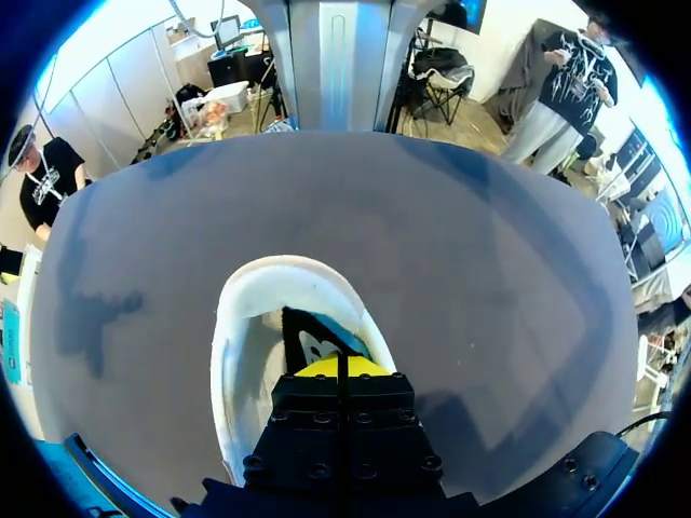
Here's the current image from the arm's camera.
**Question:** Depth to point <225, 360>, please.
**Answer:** around 10.3 centimeters

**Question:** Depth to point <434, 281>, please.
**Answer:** around 19.6 centimeters

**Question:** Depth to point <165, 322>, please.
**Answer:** around 17.0 centimeters

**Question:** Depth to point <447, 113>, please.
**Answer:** around 160.6 centimeters

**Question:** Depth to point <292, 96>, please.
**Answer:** around 51.3 centimeters

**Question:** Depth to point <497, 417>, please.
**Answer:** around 14.3 centimeters

